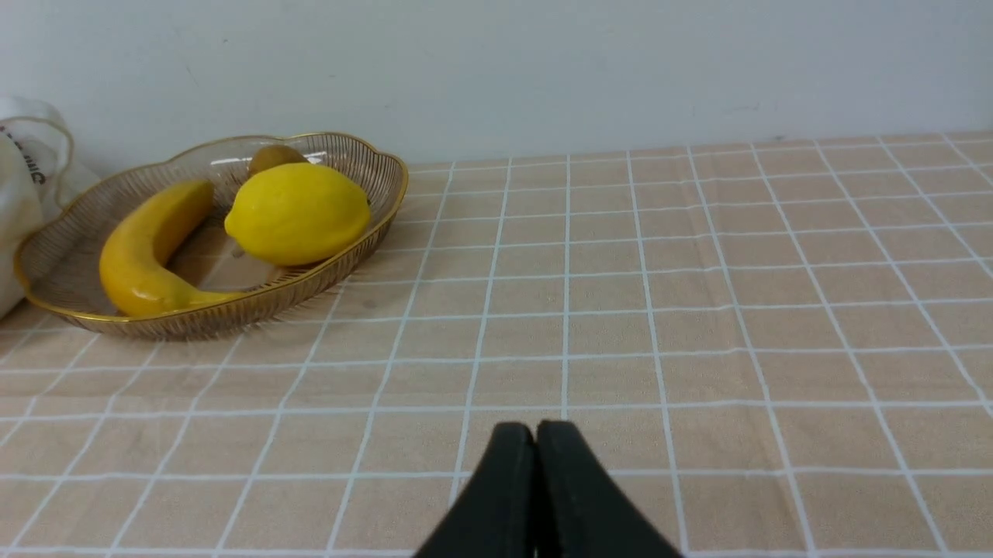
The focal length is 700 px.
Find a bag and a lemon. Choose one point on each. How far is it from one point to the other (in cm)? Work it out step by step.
Bag: pixel (43, 179), depth ~ 48.1 cm
Lemon: pixel (298, 218), depth ~ 43.5 cm
Gap in the image plane ~ 19.0 cm
Depth gap = 48.1 - 43.5 = 4.6 cm
Straight-line distance = sqrt(gap in the image plane**2 + depth gap**2) = sqrt(19.0**2 + 4.6**2) = 19.5 cm
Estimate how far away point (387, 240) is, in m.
0.495
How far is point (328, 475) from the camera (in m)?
0.320
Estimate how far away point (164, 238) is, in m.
0.475
